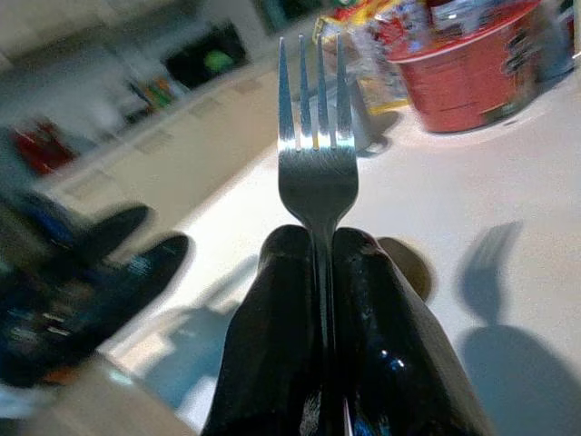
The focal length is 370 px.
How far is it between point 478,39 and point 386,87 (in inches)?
7.28

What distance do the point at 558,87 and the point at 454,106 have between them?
0.097m

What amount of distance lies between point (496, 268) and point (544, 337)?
0.048m

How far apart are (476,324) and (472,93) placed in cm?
22.4

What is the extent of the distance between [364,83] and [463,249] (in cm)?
32.5

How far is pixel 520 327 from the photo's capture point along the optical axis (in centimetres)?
16.5

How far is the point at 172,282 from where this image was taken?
0.606 feet

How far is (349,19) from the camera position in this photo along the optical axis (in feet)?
1.554

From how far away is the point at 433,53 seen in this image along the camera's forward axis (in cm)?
31.0

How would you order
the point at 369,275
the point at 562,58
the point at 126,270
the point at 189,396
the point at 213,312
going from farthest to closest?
the point at 562,58 → the point at 213,312 → the point at 189,396 → the point at 126,270 → the point at 369,275

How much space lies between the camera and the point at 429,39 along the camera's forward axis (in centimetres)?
41.5

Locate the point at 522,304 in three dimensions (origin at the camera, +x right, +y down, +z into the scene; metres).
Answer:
(0.111, 0.044, 0.175)

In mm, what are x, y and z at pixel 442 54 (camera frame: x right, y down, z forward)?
(128, -132, 306)

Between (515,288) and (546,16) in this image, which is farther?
(546,16)

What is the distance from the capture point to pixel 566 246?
19.1cm

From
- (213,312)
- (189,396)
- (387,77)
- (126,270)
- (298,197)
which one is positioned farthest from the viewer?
(387,77)

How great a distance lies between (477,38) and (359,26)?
0.192m

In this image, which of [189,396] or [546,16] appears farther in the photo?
[546,16]

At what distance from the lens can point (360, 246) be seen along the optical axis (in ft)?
0.268

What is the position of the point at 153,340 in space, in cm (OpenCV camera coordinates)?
(-10.6, 9.8, 28.5)

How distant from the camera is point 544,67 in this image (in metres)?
0.338

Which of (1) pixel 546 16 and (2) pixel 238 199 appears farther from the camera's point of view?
(2) pixel 238 199

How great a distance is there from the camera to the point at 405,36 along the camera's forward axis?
1.393 feet
